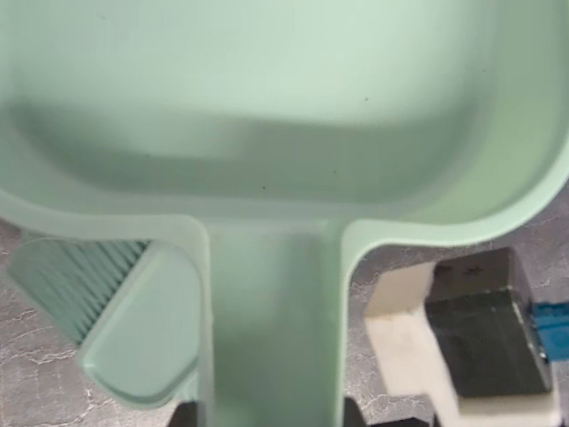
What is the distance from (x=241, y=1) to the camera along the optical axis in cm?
11.1

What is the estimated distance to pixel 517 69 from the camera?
11.4 centimetres

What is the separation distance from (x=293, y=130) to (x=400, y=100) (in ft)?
0.097

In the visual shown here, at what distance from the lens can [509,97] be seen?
0.115 metres

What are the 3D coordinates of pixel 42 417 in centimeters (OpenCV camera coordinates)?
(-15.9, 12.3, 30.1)

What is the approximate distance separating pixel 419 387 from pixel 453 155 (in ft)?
0.225

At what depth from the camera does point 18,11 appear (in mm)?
101

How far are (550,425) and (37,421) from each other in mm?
296

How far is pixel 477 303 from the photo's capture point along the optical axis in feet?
0.435

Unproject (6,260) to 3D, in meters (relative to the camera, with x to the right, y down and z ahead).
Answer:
(-0.185, 0.029, 0.295)

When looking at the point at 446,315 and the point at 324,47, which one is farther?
the point at 446,315

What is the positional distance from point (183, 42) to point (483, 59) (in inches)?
3.10

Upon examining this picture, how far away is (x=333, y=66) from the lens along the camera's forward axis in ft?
0.381

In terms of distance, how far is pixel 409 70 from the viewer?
12.0 cm

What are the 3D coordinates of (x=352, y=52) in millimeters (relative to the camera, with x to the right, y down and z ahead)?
(17, -39, 117)

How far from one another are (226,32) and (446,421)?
124mm

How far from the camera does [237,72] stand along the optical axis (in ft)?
0.366

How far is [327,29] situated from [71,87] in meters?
0.065

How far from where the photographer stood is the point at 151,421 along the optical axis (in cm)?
32.9
